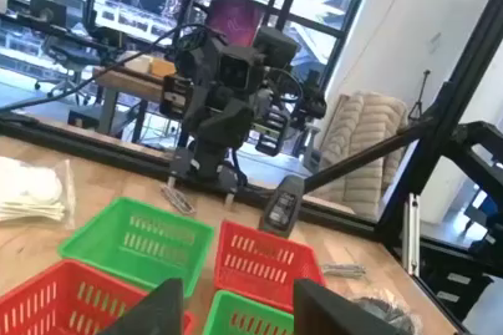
What does the arm have to do, in the gripper's frame, to bring its fingertips to the red basket near (23, 333) (meters)? left by 0.138 m, down by 0.110 m and forward by 0.139 m
